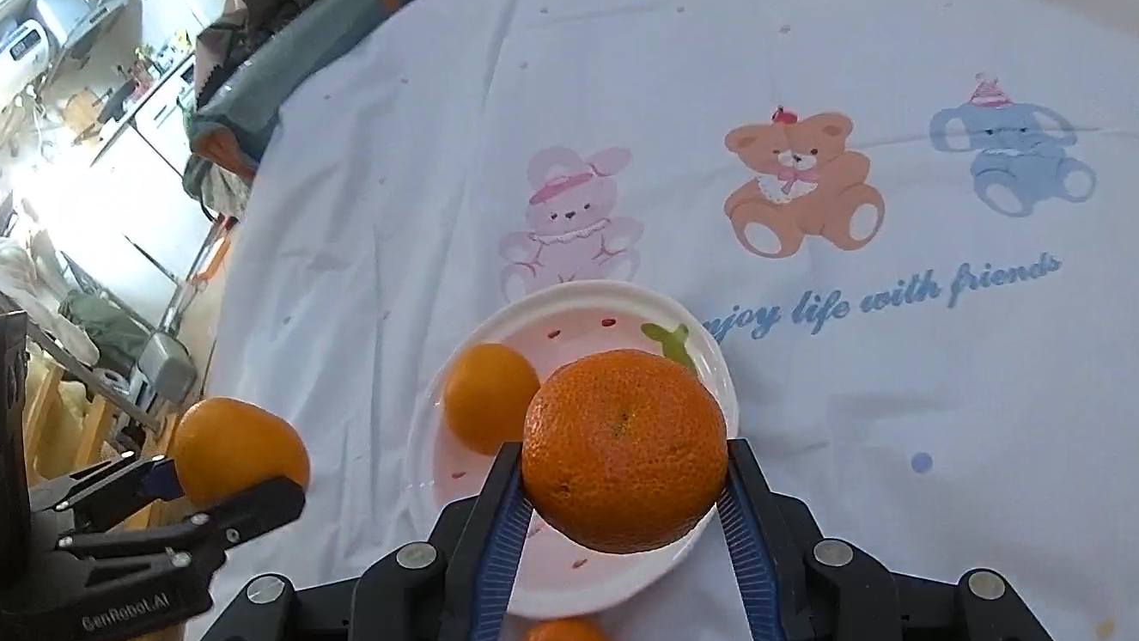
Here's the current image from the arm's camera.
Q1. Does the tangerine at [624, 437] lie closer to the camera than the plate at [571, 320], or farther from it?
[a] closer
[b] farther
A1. a

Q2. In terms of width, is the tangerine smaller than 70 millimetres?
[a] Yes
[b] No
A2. a

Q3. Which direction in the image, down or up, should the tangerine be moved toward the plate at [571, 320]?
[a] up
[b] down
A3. a

